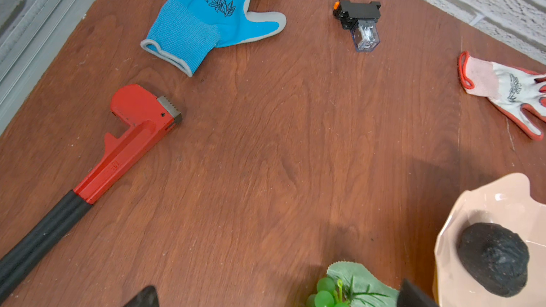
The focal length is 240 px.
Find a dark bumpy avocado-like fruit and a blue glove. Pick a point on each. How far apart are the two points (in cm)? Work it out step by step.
Dark bumpy avocado-like fruit: pixel (493, 251), depth ≈ 26.0 cm
Blue glove: pixel (204, 19), depth ≈ 30.0 cm
Difference across the image ≈ 41.1 cm
Depth difference = 30.0 - 26.0 = 4.0 cm
Distance = sqrt(difference across the image^2 + depth difference^2) = sqrt(41.1^2 + 4.0^2) = 41.3 cm
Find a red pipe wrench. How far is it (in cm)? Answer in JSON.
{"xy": [152, 117], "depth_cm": 24.7}
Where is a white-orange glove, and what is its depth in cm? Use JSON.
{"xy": [517, 89], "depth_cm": 42.1}
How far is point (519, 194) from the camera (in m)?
0.309
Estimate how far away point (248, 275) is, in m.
0.249
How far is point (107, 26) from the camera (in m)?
0.282
